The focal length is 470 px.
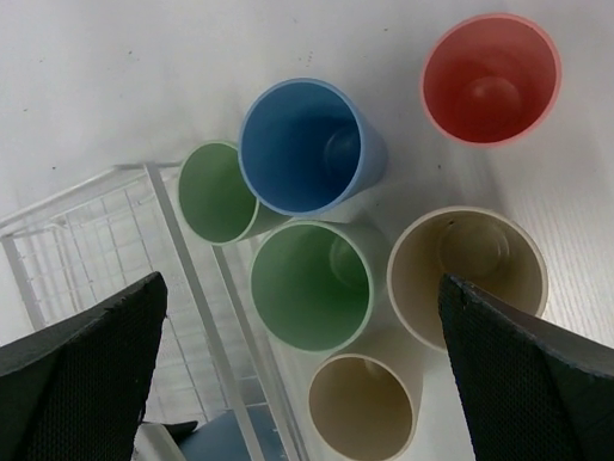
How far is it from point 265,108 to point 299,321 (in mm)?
151

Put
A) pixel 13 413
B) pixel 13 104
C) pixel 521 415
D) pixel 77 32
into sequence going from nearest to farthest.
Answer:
pixel 13 413
pixel 521 415
pixel 77 32
pixel 13 104

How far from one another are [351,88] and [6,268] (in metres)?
0.498

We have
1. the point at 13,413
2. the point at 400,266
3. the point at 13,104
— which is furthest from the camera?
the point at 13,104

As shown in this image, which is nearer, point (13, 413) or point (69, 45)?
point (13, 413)

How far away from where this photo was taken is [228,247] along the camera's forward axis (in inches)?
18.47

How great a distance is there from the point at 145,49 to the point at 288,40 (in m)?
0.167

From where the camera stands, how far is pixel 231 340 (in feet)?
1.574

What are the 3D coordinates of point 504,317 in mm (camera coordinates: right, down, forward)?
(44, 19, 103)

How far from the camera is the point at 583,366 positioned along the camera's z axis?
0.247 feet

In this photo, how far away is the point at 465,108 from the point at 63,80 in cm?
44.7

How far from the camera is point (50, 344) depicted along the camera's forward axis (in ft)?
0.294

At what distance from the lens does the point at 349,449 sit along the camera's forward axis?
1.092 ft

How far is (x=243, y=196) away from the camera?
16.06 inches

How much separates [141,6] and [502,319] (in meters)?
0.507

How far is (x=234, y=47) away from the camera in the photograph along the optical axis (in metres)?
0.446

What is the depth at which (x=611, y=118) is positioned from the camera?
33.7 cm

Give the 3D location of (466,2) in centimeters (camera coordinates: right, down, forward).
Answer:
(12.8, -18.2, 36.6)

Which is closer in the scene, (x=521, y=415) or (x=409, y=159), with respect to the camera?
(x=521, y=415)

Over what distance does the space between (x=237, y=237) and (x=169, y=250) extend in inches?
7.10

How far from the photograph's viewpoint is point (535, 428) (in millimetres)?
87

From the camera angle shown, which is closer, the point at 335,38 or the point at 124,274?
the point at 335,38

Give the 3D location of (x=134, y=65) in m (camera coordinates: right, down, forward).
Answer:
(-0.185, -0.178, 0.493)
